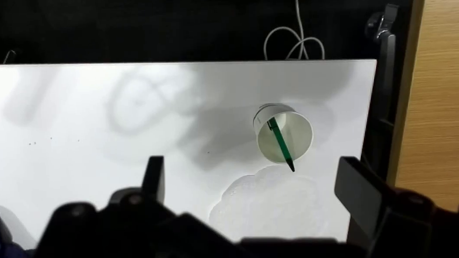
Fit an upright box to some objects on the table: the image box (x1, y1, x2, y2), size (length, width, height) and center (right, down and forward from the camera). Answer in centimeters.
1. white cup: [253, 104, 314, 164], [9.0, 8.8, 10.2], [8.2, -0.4, 57.0] cm

